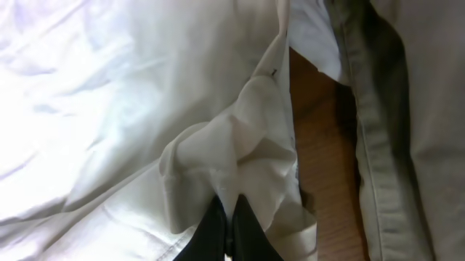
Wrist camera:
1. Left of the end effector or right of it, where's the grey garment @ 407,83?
right
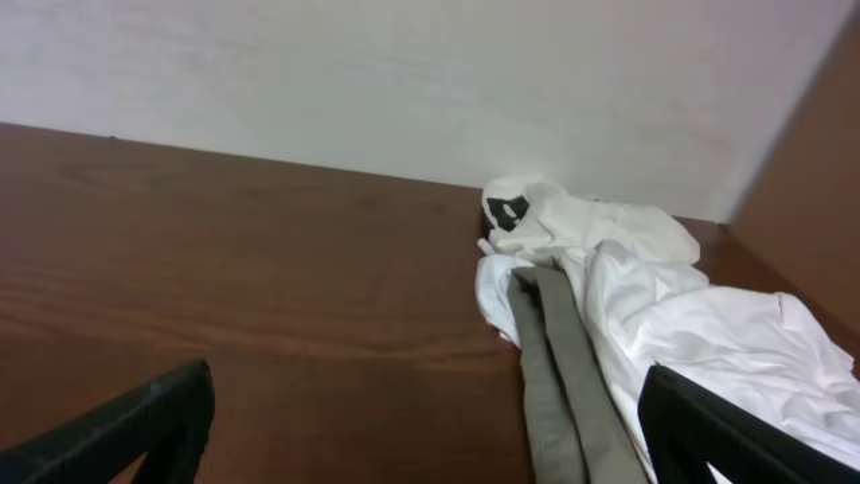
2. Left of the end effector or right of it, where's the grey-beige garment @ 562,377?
right
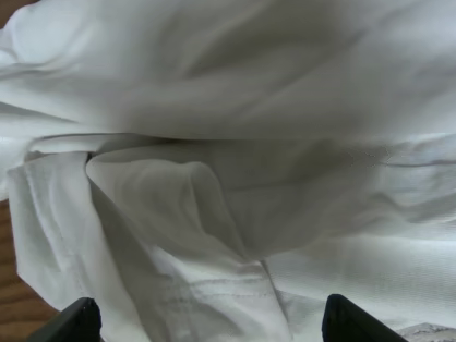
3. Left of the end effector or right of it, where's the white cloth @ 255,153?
right
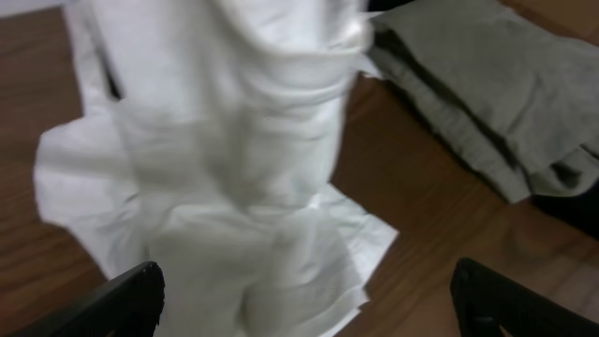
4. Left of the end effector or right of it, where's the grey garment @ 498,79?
right
